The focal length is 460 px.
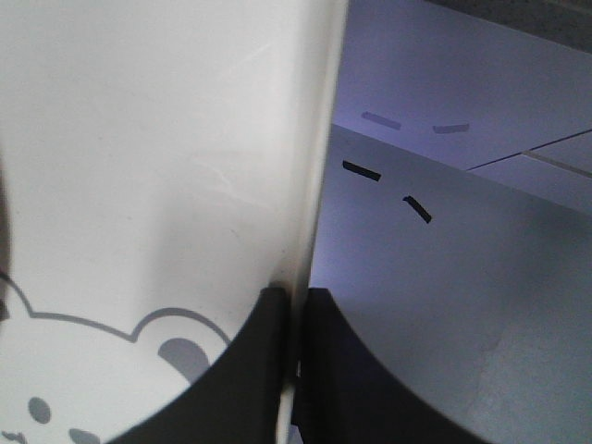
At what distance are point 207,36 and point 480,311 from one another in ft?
3.098

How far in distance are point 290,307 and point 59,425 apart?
0.337ft

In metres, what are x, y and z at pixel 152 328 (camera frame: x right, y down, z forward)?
(-0.042, 0.036, 0.136)

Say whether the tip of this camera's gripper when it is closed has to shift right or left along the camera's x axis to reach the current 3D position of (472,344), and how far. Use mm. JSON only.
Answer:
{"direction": "right", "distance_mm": 359}

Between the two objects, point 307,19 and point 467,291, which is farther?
point 467,291

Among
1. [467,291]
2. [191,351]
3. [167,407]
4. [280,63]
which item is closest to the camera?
[167,407]

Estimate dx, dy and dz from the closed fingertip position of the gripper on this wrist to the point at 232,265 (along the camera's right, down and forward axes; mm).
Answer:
(-17, -14, 5)

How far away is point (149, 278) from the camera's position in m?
0.133

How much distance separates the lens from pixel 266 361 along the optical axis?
3.17 inches

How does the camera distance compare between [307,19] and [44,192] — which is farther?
[44,192]

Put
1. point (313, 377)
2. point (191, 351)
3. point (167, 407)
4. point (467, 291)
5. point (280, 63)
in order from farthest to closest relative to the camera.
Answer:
point (467, 291) > point (191, 351) > point (280, 63) > point (313, 377) > point (167, 407)

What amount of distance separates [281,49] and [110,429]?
129 millimetres

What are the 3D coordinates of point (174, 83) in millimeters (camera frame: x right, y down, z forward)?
(-31, -31, 119)

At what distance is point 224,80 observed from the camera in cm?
11.5

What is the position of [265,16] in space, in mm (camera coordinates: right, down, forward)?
(-7, -46, 112)

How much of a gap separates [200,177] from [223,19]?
0.130 ft

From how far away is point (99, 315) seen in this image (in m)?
0.140

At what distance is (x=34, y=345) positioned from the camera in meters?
0.149

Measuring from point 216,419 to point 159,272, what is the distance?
75 mm

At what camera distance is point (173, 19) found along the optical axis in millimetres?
115

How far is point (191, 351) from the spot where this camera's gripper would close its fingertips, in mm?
35

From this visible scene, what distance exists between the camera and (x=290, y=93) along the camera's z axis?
113 mm

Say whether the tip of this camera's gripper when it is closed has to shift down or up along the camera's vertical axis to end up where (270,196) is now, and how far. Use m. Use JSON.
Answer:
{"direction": "up", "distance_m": 0.032}

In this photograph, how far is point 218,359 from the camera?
8.1 centimetres

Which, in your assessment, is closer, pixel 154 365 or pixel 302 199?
pixel 302 199

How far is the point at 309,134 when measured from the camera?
114mm

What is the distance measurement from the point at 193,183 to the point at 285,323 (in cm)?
4.6
